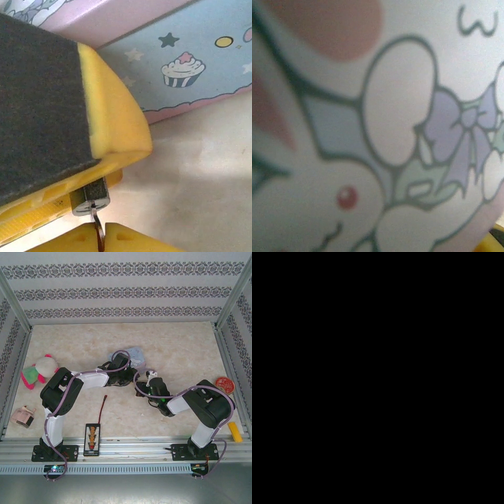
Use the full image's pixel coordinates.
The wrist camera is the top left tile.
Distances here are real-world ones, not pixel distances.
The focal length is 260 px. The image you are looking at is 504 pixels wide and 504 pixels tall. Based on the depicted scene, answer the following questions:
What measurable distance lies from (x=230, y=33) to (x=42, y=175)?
7.9 centimetres

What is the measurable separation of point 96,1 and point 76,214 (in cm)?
7.8

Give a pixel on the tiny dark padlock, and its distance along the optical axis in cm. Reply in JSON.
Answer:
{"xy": [90, 198], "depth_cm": 8.8}

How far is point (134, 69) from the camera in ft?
0.34

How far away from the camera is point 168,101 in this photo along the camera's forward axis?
0.12m

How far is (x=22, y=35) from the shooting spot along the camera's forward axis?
0.228 feet

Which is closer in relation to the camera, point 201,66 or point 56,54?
point 56,54

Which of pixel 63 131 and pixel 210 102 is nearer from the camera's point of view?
pixel 63 131

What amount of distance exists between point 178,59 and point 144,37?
18 millimetres

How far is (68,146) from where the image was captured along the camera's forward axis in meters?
0.06

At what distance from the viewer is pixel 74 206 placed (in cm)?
9.4

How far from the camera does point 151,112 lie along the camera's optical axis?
133 millimetres

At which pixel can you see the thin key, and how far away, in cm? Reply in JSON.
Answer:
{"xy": [97, 224], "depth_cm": 8.6}

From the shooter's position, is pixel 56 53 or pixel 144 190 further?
pixel 144 190

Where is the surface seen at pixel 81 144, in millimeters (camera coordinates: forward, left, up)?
(66, 11, -5)

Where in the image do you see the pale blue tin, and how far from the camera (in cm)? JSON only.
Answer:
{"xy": [196, 49], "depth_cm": 10.0}

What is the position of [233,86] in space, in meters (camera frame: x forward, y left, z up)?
(0.121, -0.046, 0.017)

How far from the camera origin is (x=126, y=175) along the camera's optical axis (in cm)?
13.7

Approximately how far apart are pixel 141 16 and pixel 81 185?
2.22 inches

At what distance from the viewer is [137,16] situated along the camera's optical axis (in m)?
0.09
